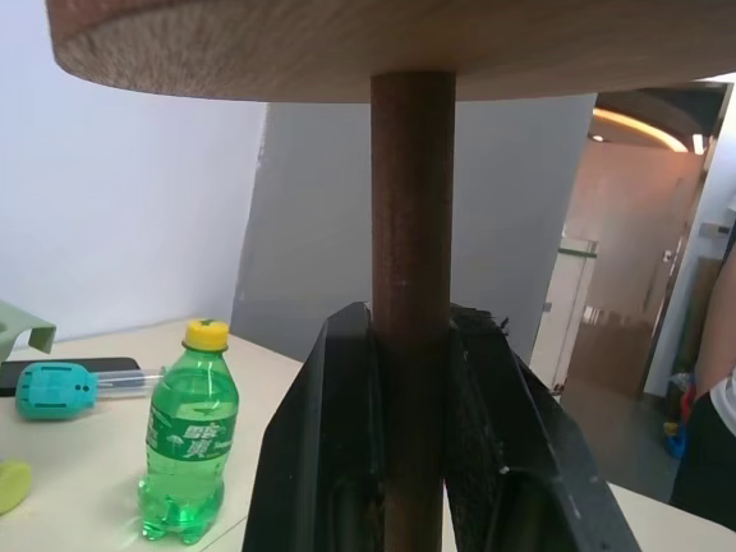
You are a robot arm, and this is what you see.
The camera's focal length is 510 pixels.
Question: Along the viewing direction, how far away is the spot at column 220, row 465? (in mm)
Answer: The spot at column 220, row 465 sits about 359 millimetres away.

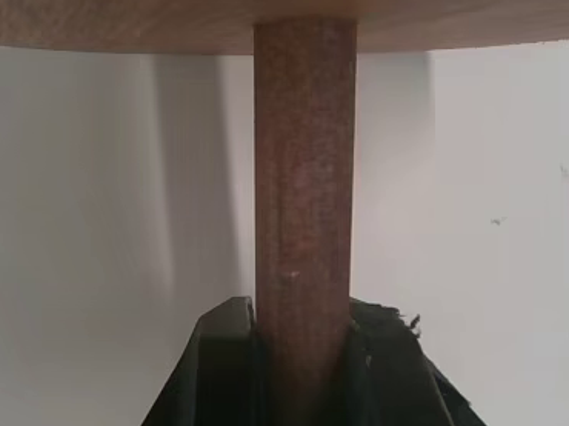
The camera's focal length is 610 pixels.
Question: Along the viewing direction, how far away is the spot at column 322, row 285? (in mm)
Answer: The spot at column 322, row 285 sits about 74 millimetres away.

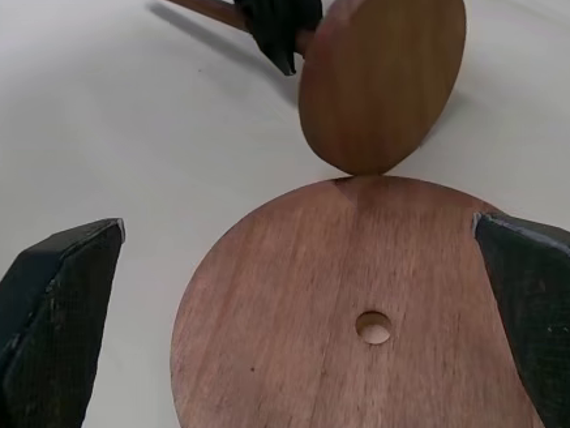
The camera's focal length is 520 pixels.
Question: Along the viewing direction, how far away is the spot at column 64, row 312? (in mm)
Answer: The spot at column 64, row 312 sits about 70 millimetres away.

